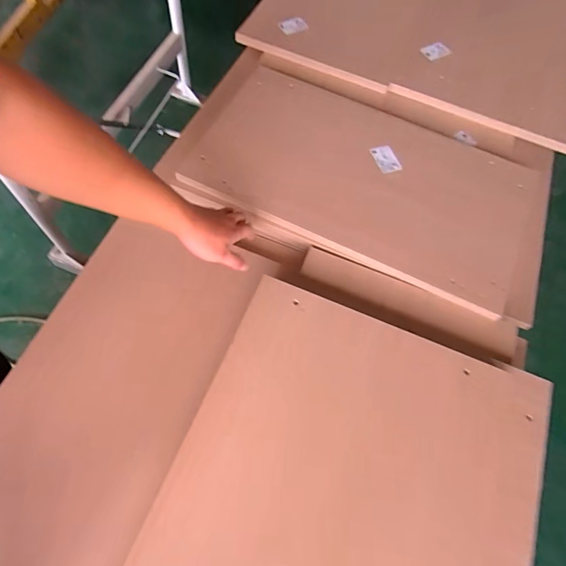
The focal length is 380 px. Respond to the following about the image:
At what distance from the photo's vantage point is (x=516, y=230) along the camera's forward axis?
2.324 ft

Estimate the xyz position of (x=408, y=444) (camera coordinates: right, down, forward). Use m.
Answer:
(0.170, 0.223, 0.516)

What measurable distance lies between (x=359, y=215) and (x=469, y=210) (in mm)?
191

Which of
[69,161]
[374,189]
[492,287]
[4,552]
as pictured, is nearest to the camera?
[69,161]

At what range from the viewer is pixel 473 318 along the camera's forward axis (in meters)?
0.622

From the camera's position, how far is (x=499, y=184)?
0.740 metres

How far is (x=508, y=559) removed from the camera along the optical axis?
466 mm

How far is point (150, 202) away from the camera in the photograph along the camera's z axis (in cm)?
43.6

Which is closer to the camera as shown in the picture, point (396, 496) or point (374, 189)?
point (396, 496)

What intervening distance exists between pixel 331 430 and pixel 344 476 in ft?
0.202

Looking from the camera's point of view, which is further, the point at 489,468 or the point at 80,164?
the point at 489,468

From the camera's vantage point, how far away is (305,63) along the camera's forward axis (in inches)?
34.73

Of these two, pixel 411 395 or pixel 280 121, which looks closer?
pixel 411 395

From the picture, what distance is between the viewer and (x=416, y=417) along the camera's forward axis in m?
0.528

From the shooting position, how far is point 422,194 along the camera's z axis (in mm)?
715

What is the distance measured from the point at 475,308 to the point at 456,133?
1.352ft

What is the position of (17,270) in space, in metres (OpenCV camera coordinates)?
(-0.938, -0.041, 1.266)

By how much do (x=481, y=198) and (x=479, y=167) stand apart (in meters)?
0.075

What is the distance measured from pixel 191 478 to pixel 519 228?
2.248 ft

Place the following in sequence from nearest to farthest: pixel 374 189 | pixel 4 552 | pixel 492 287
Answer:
pixel 4 552 < pixel 492 287 < pixel 374 189

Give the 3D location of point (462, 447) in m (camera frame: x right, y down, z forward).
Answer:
(0.243, 0.226, 0.518)

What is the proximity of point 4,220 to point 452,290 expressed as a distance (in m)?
1.541

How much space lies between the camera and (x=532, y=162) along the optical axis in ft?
2.770
